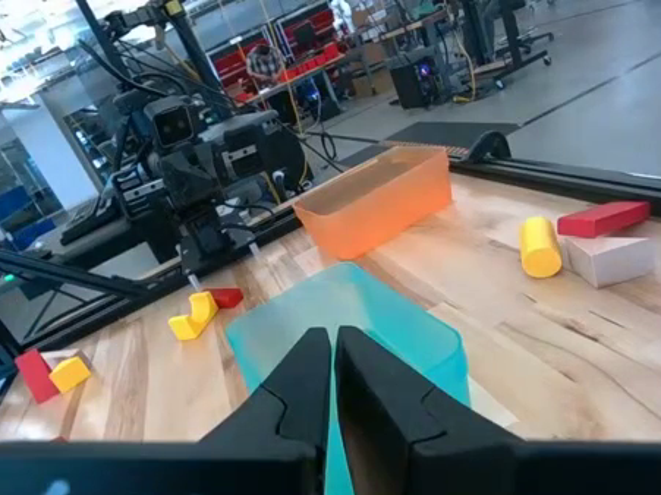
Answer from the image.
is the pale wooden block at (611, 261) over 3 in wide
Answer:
no
